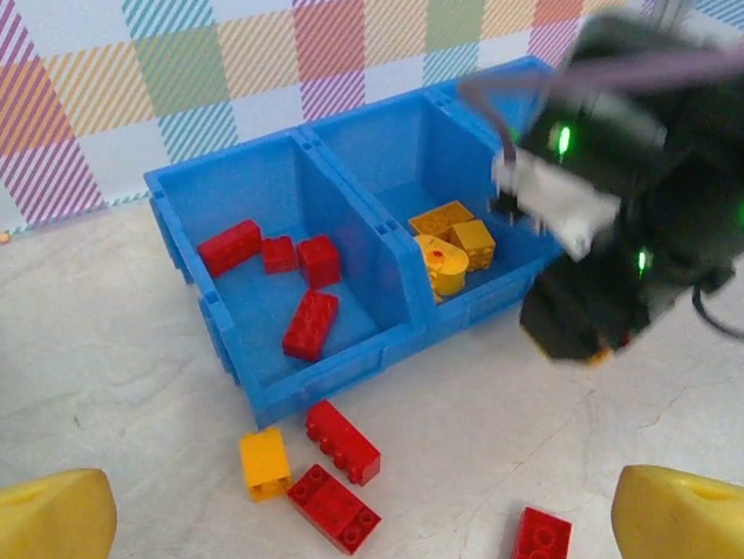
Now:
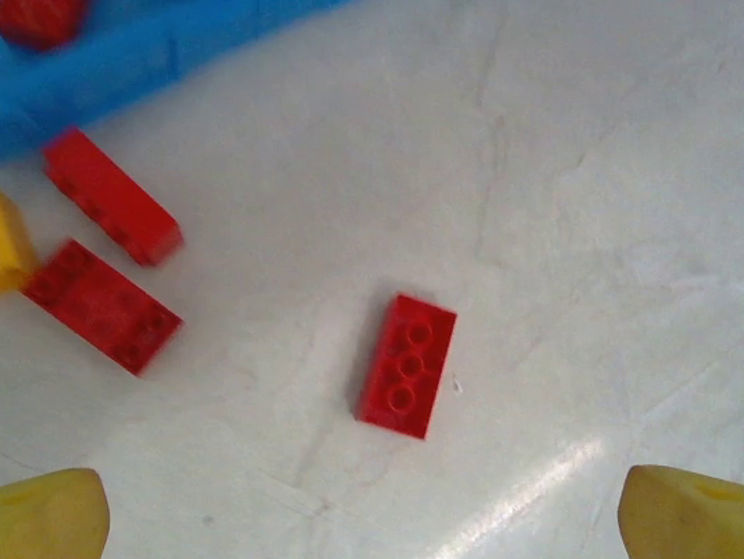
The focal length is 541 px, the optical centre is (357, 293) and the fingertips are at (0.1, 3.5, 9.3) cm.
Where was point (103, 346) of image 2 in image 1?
[333, 532]
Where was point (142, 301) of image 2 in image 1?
[356, 504]
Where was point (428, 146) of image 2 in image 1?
[540, 410]
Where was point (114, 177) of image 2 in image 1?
[345, 427]
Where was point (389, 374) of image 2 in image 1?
out of view
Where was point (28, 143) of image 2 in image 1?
[297, 409]
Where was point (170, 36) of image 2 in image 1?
[380, 349]
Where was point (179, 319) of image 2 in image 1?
[379, 518]
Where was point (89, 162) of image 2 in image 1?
[331, 418]
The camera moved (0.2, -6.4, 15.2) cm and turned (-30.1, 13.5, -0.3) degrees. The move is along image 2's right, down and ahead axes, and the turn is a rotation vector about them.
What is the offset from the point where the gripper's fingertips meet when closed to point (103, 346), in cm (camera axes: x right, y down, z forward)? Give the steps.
Same point in image 1: (333, 532)
Lens distortion: small
Without the rotation = (333, 532) rotated by (30.1, -13.5, 0.3) degrees = (206, 235)
Shift in y = 235 - 346 = -111 px
Pixels from centre = 235 - 293 = -58 px
Depth = (focal length * move down - pixels from centre * move ahead) / shift = (541 * (-6.4) - (-58) * 15.2) / (-111) = (-3462.4 - (-881.6)) / (-111) = -2580.8 / (-111) = 23.3 cm
Right of the camera = (x - centre x) * depth / focal length = (103 - 357) * 23.3 / 541 = -10.9 cm
Down from the camera = (y - centre y) * depth / focal length = (346 - 293) * 23.3 / 541 = 2.3 cm
Offset = (right, down, depth) - fingertips = (-10.9, 2.3, 23.3) - (0.1, 3.5, 9.3) = (-11.0, -1.2, 14.0) cm
Between the fingers? no
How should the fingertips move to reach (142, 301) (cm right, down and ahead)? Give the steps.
Same point in image 1: (356, 504)
Lens distortion: small
Without the rotation = (356, 504) rotated by (30.1, -13.5, 0.3) degrees = (227, 209)
Shift in y = 209 - 301 = -92 px
Pixels from centre = 209 - 293 = -84 px
Depth = (focal length * move down - pixels from centre * move ahead) / shift = (541 * (-6.4) - (-84) * 15.2) / (-92) = (-3462.4 - (-1276.8)) / (-92) = -2185.6 / (-92) = 23.8 cm
Right of the camera = (x - centre x) * depth / focal length = (142 - 357) * 23.8 / 541 = -9.5 cm
Down from the camera = (y - centre y) * depth / focal length = (301 - 293) * 23.8 / 541 = 0.4 cm
Offset = (right, down, depth) - fingertips = (-9.5, 0.4, 23.8) - (0.1, 3.5, 9.3) = (-9.6, -3.1, 14.5) cm
Between the fingers? no
